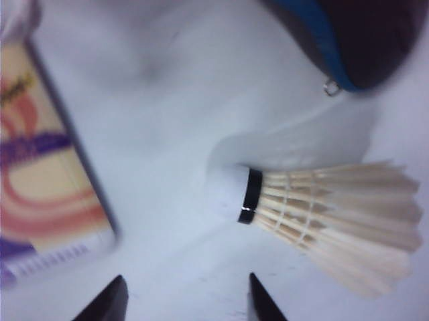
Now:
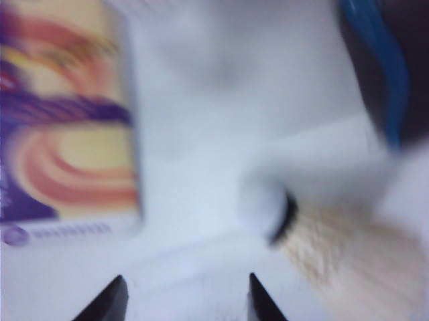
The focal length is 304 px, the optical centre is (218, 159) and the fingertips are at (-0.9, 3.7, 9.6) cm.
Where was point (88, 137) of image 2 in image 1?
[34, 171]
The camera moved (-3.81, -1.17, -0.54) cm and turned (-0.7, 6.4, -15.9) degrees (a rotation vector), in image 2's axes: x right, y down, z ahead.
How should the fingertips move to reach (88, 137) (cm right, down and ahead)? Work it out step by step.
In image 1: (34, 171)
Lens distortion: small
With the camera's turn undone = (34, 171) rotated by (0.7, -6.4, 15.9) degrees = (-11, 108)
Shift in x = -11 - 88 = -99 px
Pixels from centre = -11 - 218 = -229 px
Depth = (focal length × move right - pixels from centre × move ahead) / shift = (304 × (-3.81) - (-229) × (-0.54)) / (-99) = (-1158.24 - 123.66) / (-99) = -1281.9 / (-99) = 12.9 cm
Right of the camera = (x - centre x) × depth / focal length = (88 - 218) × 12.9 / 304 = -5.5 cm
Down from the camera = (y - centre y) × depth / focal length = (137 - 159) × 12.9 / 304 = -0.9 cm
Offset = (right, down, depth) - fingertips = (-5.5, -0.9, 12.9) - (-0.9, 3.7, 9.6) = (-4.6, -4.6, 3.3) cm
Between the fingers? no
